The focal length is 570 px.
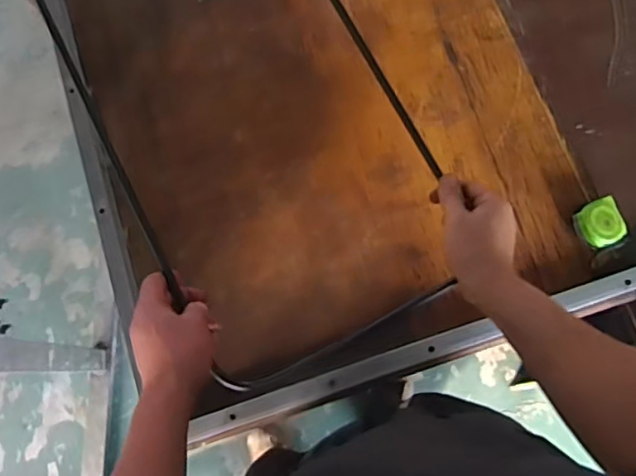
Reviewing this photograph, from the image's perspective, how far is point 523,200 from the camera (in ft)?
2.497

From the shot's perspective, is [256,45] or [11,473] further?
[11,473]

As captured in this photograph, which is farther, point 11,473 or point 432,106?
point 11,473

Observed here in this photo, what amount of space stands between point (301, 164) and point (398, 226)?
162mm

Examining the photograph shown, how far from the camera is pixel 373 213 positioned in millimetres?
772

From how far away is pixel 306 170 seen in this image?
79.1 cm

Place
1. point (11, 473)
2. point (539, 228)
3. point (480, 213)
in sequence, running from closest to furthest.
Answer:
1. point (480, 213)
2. point (539, 228)
3. point (11, 473)

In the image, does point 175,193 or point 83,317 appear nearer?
point 175,193

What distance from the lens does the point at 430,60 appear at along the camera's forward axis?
812mm

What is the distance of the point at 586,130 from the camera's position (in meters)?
0.786

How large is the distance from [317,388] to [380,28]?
51.7 centimetres

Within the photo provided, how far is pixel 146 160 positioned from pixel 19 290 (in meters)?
0.977

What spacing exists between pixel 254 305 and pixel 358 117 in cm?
29.9

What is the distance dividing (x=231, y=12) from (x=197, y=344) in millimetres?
529

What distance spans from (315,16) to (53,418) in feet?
4.038

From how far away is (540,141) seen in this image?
30.31 inches

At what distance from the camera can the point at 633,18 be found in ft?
2.627

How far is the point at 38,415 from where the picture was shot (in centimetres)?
147.6

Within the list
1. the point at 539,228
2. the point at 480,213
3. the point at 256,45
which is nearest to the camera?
the point at 480,213

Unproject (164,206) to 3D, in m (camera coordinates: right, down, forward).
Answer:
(-0.213, -0.045, 0.778)

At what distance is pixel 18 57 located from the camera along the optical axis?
1.625 m

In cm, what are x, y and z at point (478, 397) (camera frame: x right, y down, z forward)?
(39.7, 39.4, 143.8)

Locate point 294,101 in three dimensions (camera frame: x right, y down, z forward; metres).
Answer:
(-0.034, -0.198, 0.805)
